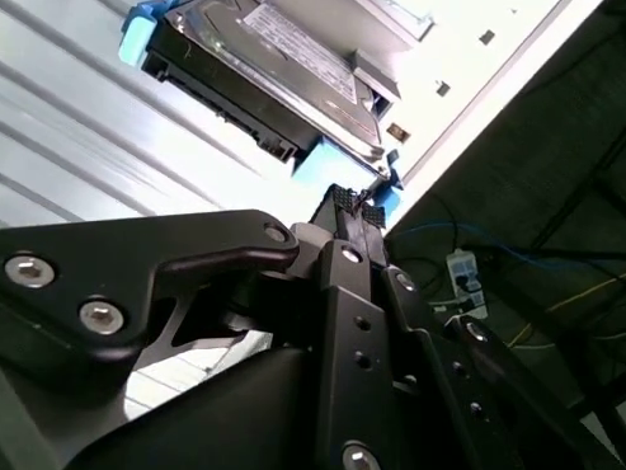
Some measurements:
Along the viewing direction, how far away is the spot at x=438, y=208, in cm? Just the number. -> 125.8
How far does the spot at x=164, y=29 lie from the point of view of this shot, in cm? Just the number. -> 17.2
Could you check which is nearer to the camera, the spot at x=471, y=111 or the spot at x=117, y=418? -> spot at x=117, y=418
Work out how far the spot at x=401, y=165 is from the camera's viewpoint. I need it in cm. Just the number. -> 35.7
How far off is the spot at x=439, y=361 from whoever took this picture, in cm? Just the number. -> 9.3
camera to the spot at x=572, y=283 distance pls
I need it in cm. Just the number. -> 133.5
